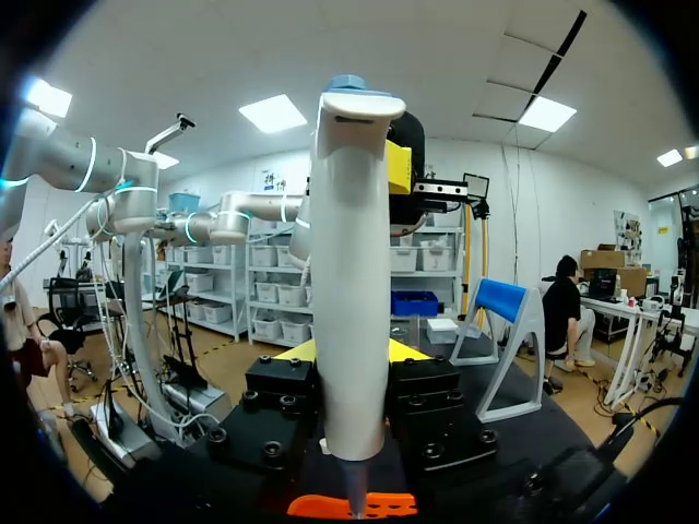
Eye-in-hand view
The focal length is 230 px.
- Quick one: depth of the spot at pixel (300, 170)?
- About 295.6 cm
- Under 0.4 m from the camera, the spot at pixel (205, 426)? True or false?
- False
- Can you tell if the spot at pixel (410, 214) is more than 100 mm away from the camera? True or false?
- True
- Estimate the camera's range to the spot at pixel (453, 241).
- About 242.8 cm
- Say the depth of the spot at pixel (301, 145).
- About 294.1 cm
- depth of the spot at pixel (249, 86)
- About 158.3 cm
